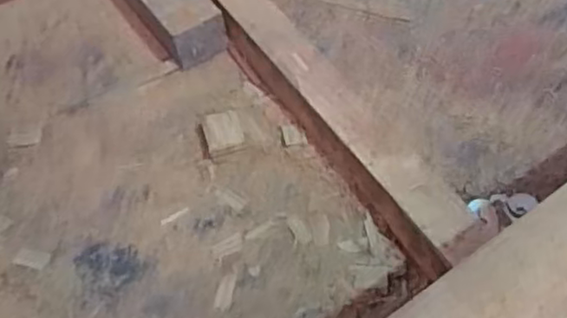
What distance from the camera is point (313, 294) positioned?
38.25 inches

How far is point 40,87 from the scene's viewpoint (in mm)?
1246

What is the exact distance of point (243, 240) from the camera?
1035mm

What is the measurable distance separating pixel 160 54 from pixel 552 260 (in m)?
0.847

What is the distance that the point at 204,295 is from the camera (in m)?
0.991

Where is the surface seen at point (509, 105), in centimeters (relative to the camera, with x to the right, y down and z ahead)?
(39.9, -9.5, 114.6)

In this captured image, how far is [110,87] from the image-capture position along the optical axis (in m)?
1.234

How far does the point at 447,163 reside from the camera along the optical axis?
108.7 cm

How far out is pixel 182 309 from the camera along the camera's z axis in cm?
98.3

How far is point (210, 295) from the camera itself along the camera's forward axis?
3.242 ft

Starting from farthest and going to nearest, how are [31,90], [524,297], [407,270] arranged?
[31,90]
[407,270]
[524,297]

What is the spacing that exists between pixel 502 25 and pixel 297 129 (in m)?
0.475

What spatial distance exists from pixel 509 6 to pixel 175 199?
2.441 ft

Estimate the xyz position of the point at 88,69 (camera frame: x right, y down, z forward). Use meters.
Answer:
(-0.347, -0.163, 1.262)

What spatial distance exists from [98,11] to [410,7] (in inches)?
23.68

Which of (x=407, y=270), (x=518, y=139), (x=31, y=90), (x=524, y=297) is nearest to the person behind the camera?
(x=524, y=297)

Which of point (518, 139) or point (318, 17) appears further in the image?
point (318, 17)

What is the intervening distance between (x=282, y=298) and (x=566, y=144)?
53.5cm

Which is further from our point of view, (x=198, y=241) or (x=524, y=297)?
(x=198, y=241)

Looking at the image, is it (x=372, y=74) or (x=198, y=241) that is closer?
(x=198, y=241)

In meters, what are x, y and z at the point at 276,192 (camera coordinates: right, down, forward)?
(-0.008, 0.053, 1.074)

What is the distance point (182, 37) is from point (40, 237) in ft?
1.298

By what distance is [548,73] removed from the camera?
3.883 feet
